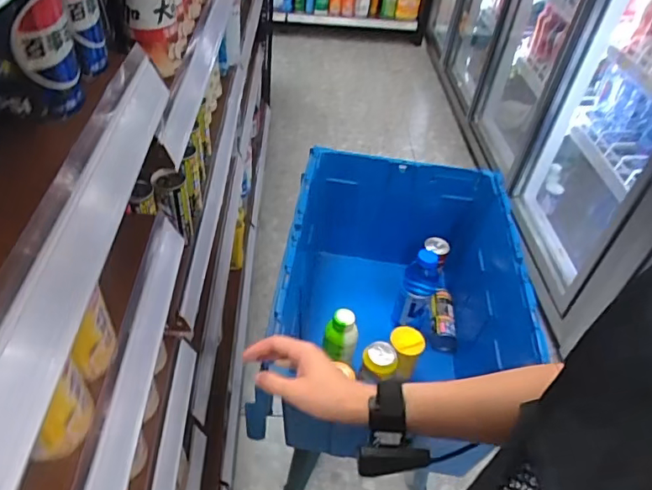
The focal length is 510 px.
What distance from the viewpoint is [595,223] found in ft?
5.970

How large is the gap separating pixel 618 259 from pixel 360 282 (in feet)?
2.130

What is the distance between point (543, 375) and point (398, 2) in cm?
222.3

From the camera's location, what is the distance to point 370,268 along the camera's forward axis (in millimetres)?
1232

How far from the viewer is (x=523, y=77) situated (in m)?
2.027

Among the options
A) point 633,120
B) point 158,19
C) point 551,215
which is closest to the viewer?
point 158,19

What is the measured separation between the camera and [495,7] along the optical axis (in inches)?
86.72

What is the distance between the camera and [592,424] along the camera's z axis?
27.3cm

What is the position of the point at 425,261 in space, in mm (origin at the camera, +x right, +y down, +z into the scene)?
(193, 32, 1005)

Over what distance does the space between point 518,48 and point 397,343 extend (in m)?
1.430

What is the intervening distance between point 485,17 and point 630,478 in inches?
93.93

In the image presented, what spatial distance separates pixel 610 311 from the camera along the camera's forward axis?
32.1 centimetres

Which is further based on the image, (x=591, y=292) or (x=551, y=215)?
(x=551, y=215)

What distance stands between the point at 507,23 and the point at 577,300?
3.466ft

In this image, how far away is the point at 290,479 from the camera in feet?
4.260

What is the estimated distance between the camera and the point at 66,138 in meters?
0.375

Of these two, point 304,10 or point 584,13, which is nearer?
point 584,13

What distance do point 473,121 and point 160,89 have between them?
72.90 inches

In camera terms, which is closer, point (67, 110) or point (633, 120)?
point (67, 110)

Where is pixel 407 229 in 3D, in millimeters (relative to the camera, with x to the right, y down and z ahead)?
(189, -35, 1195)

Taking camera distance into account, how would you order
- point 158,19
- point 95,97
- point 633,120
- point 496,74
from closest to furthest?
point 95,97 → point 158,19 → point 633,120 → point 496,74

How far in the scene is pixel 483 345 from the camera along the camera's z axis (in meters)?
0.979

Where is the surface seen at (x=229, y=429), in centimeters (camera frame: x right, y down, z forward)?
(-25.1, 47.8, 132.3)
